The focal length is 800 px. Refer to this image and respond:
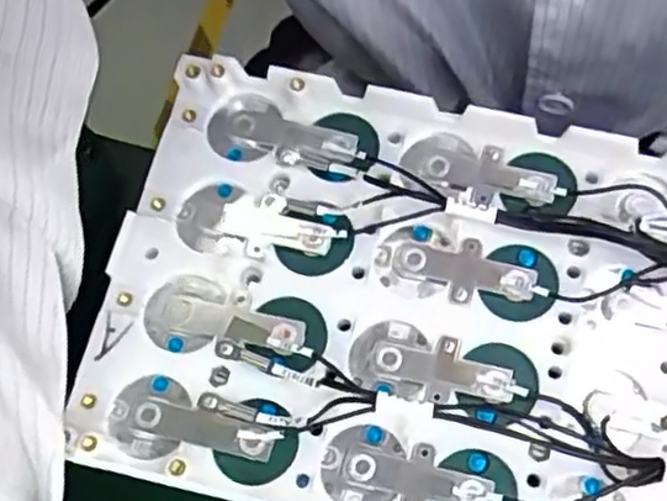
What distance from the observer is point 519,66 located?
433mm

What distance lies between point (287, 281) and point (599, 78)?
0.197 m

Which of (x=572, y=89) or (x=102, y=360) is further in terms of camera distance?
(x=572, y=89)

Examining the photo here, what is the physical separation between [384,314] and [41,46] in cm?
15.1

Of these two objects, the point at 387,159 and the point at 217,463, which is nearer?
the point at 217,463

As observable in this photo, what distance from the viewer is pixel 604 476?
282mm

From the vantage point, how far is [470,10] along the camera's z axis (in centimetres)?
41.0

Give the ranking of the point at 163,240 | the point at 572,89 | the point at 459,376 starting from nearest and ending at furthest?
the point at 459,376 → the point at 163,240 → the point at 572,89

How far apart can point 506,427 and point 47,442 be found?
165mm

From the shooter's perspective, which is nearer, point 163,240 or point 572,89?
point 163,240

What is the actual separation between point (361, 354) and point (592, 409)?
9.2 cm

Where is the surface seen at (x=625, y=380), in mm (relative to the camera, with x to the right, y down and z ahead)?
(112, 50, 296)

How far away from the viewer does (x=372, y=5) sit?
39.9 cm

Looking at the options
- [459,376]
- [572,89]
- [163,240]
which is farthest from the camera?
[572,89]

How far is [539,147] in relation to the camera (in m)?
0.334

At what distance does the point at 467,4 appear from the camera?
1.336 ft

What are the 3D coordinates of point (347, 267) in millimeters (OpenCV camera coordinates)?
(6, 7, 327)

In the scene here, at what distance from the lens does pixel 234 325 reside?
12.69 inches

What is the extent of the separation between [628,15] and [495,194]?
0.343 ft

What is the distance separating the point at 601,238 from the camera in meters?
0.316

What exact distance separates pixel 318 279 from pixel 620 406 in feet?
0.422

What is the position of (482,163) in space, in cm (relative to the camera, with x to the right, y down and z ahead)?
(6.3, -3.6, 33.5)

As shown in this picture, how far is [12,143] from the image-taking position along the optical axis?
271mm
